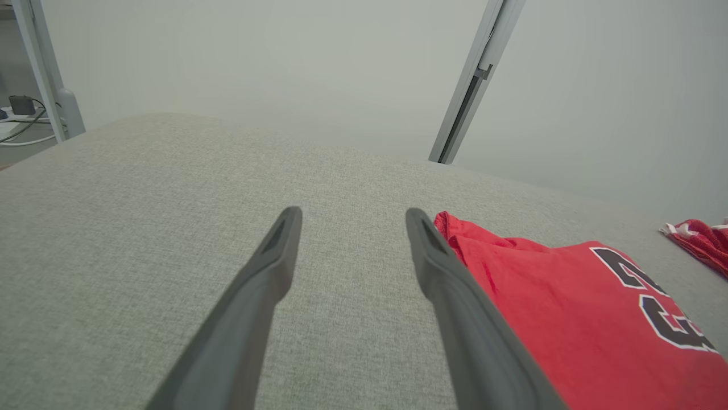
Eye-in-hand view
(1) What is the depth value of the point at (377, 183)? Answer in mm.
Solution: 340 millimeters
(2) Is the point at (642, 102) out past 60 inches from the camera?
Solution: no
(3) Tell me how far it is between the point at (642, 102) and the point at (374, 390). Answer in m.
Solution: 0.918 meters
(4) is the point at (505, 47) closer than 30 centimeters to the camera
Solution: no
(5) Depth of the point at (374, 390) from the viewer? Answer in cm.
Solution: 15.8 centimeters
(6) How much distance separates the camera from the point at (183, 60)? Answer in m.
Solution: 0.645 meters
